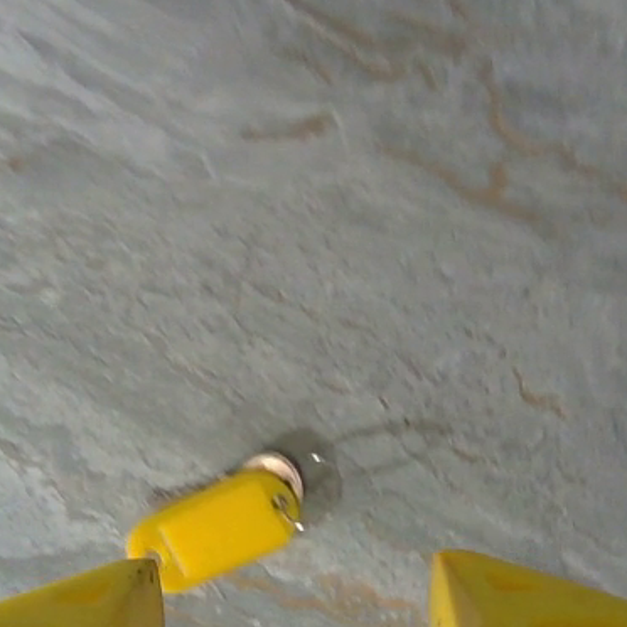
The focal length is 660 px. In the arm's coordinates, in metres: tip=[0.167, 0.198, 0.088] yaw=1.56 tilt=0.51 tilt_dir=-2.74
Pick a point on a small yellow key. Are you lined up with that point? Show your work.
Small yellow key: at (243, 518)
Spot straight below the gripper: (358, 484)
Offset right in the picture ~ -0.029 m
Offset up in the picture ~ -0.008 m
Picture right, in the arm's axes = (cos(yaw), sin(yaw)) = (cos(1.56), sin(1.56)) = (0.011, 1.000)
Picture up, in the arm's axes = (-sin(yaw), cos(yaw)) = (-1.000, 0.011)
Move = offset right * picture right + offset up * picture up = -0.029 * (0.011, 1.000) + (-0.008) * (-1.000, 0.011) = (0.008, -0.029) m
Goal = tip + move = (0.167, 0.198) + (0.008, -0.029) = (0.175, 0.169) m
Distance to move = sqrt(0.008**2 + (-0.029)**2) = 0.030 m
Lined up (within 0.02 m)? 0.030 >= 0.02, so no
